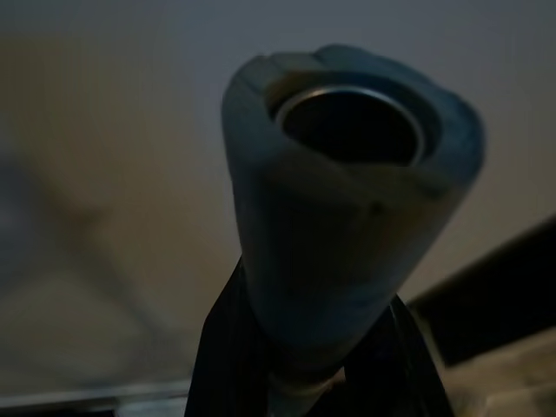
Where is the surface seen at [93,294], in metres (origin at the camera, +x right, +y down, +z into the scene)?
(-0.172, 0.082, 0.322)

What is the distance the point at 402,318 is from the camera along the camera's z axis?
0.072 metres

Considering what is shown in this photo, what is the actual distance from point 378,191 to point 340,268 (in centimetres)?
1.6

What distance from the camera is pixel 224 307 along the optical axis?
7.0 cm

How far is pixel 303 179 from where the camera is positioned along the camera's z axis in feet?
0.179

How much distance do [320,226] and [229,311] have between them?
2.8cm

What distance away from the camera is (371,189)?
6.0cm

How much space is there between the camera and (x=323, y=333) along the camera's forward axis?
0.062 m

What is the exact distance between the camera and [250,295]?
6.7 centimetres

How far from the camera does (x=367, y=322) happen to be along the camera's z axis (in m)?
0.064

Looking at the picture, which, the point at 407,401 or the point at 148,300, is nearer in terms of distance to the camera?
the point at 407,401

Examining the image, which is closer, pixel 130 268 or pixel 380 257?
pixel 380 257

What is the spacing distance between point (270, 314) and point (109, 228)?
228 mm

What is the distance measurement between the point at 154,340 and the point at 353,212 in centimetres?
44.4

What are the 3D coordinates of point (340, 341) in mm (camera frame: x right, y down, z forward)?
(12, 27, 68)

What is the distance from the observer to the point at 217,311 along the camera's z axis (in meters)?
0.071

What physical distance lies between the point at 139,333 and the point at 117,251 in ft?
0.563

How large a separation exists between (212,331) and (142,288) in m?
0.297

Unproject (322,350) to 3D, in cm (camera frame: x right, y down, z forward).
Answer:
(0.8, 2.8, 6.8)

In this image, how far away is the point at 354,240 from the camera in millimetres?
54
